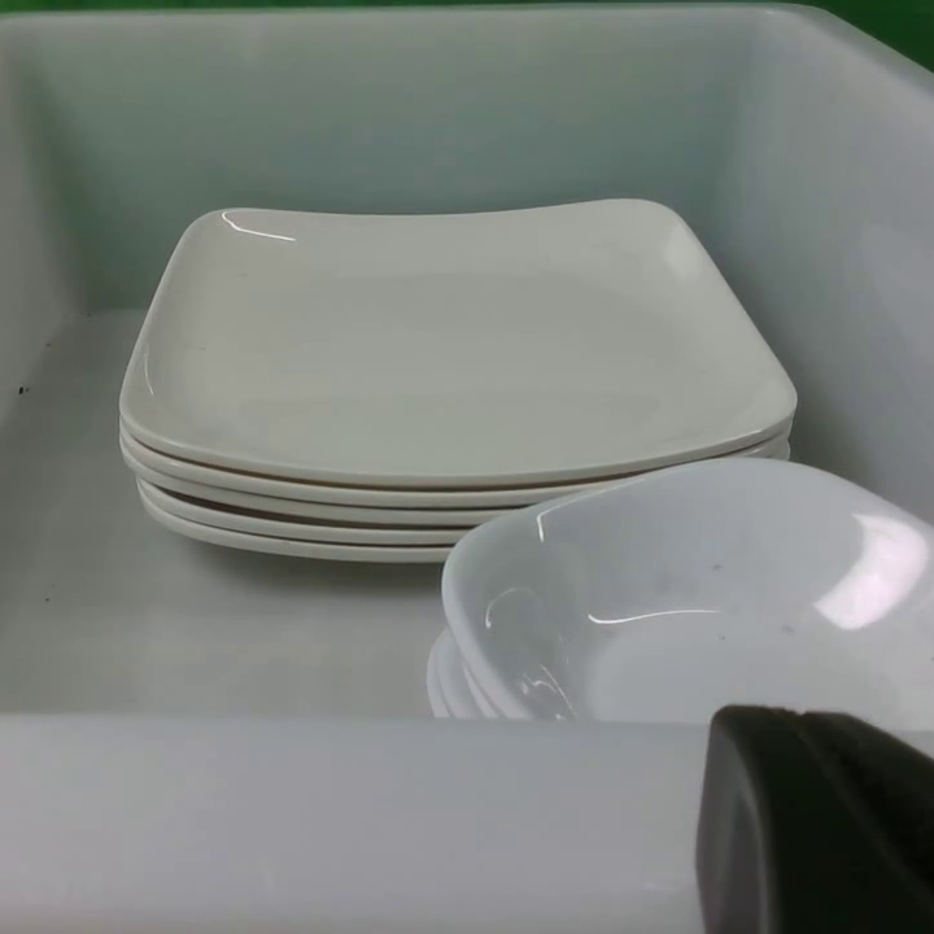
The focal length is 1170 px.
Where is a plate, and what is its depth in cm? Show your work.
Location: (510, 348)
Edges: (134, 354), (761, 339)
Size in pixels = sqrt((761 - 134)^2 + (354 - 339)^2) = 627 px
Real size ≈ 23.2 cm
Distance = focal length * real size / size in pixels = 1170 * 23.2 / 627 = 43.3 cm
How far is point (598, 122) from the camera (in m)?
0.561
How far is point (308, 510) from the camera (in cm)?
36.9
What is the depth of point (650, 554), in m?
0.296
